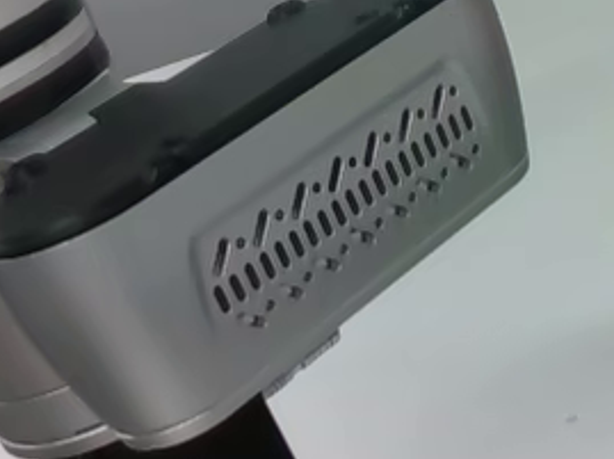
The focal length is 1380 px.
Measured from the camera, the farther of the surface at x=183, y=5 and the surface at x=233, y=163 is the surface at x=183, y=5.
Straight-line distance, the surface at x=124, y=12 to the surface at x=421, y=99: 64.0cm.
From where the picture was taken, the surface at x=421, y=99 is about 26.4cm away.
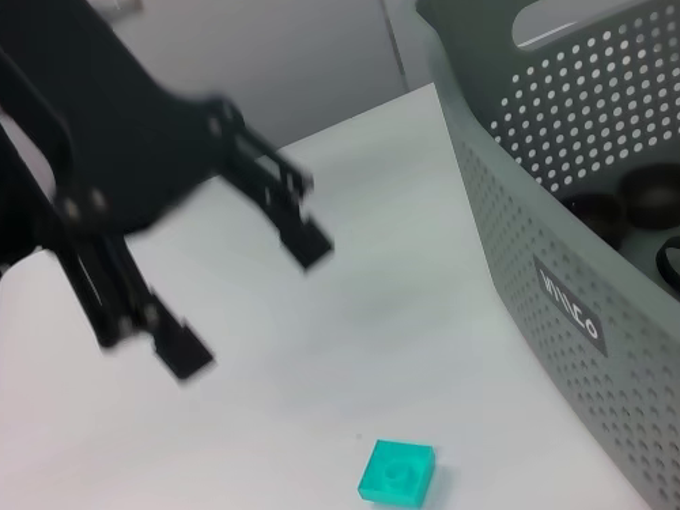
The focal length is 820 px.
Measured from the camera, the farther of the surface at x=343, y=313 and the surface at x=478, y=457 is the surface at x=343, y=313.
Straight-line distance, the surface at x=478, y=457 to the surface at x=546, y=123: 20.4cm.
From where the picture was taken, the surface at x=75, y=218 is about 33.2cm away.
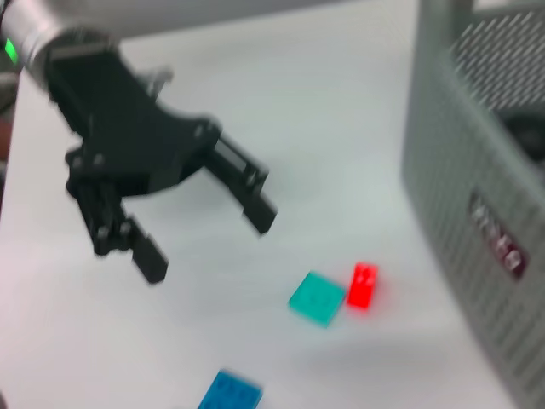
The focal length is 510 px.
Measured from the camera, the farther of the surface at x=410, y=207 and the surface at x=16, y=170 is the surface at x=16, y=170.
Straight-line distance, the surface at x=410, y=207 to the surface at x=16, y=170: 35.5cm.
From where the picture was taken, the surface at x=454, y=152 is about 29.9cm away.
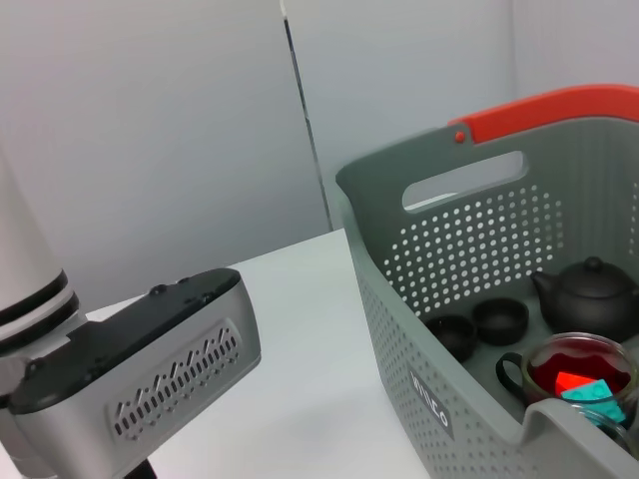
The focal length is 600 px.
Measured from the camera, the farther of the surface at x=544, y=455 and the surface at x=230, y=228 is the surface at x=230, y=228.
Straight-line distance, the surface at x=230, y=228 to the surface at x=289, y=275: 17.6cm.
From where the picture was taken, the surface at x=452, y=390 is about 29.0cm away.
